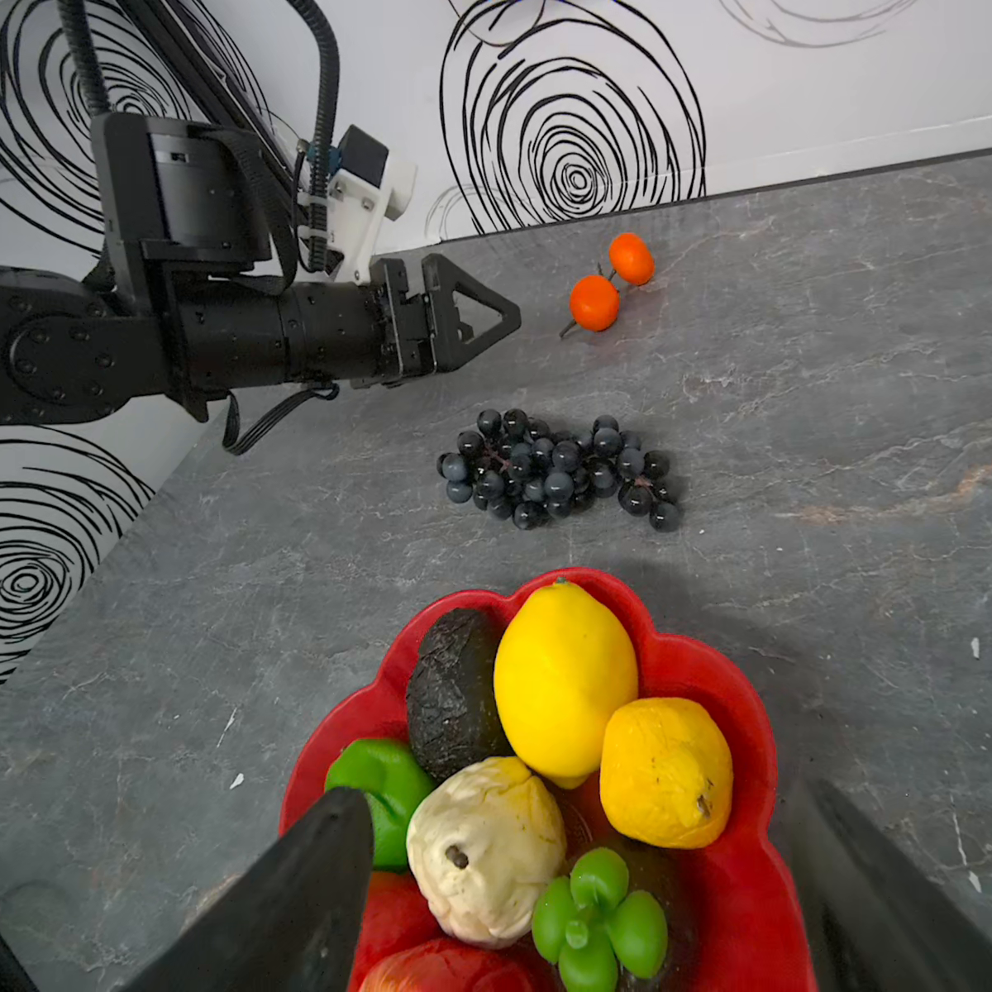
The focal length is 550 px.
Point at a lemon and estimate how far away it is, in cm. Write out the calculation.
Position in the image: (564, 655)
Endpoints: (497, 647), (615, 710)
Size in pixels = sqrt((615 - 497)**2 + (710 - 647)**2) = 134 px
True size ~ 6.1 cm
Depth = focal length * true size / size in pixels = 550 * 6.1 / 134 = 25.0 cm
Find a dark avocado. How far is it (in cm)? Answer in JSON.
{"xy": [454, 721], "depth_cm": 26.8}
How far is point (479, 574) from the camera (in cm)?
39.1
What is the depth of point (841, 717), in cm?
26.1
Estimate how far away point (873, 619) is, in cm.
27.9
